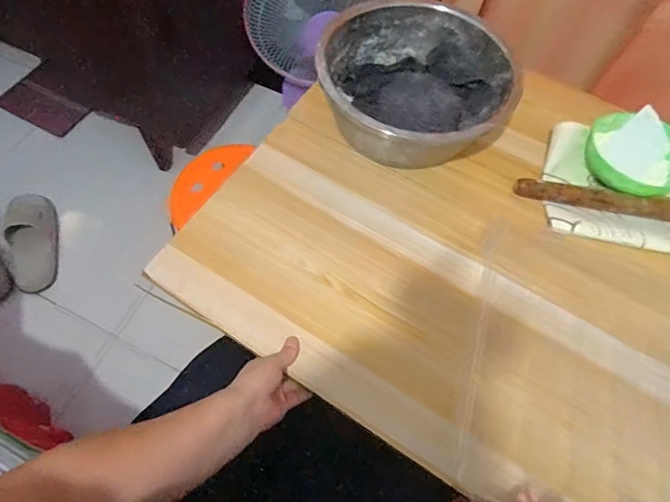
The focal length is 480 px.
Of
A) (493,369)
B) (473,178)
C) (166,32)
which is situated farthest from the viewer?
(166,32)

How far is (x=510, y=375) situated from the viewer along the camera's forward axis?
601mm

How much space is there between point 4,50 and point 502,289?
1519 mm

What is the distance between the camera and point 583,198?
73.5 cm

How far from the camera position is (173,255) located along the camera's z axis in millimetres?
635

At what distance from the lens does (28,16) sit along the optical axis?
130.0 cm

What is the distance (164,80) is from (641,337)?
1269 millimetres

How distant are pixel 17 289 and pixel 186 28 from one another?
816 millimetres

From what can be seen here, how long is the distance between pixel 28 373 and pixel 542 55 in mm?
1383

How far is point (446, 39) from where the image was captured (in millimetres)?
800

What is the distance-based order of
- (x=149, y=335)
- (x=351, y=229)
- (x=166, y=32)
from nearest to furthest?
(x=351, y=229), (x=149, y=335), (x=166, y=32)

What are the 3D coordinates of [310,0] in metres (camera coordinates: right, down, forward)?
(-0.063, -0.634, 1.201)

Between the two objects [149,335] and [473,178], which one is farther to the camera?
[149,335]

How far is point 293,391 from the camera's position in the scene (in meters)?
0.583

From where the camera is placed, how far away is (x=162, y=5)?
1250 millimetres

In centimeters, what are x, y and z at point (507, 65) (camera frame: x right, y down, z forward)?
(25.3, -27.3, 72.7)

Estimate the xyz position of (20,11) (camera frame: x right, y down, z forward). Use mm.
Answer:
(-888, -678, 1280)

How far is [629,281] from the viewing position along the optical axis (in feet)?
2.291

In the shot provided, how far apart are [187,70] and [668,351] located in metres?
1.276

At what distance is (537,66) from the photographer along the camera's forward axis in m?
1.131

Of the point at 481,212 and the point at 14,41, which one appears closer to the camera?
the point at 481,212

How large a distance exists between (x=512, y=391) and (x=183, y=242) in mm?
452

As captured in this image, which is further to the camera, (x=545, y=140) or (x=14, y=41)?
(x=14, y=41)
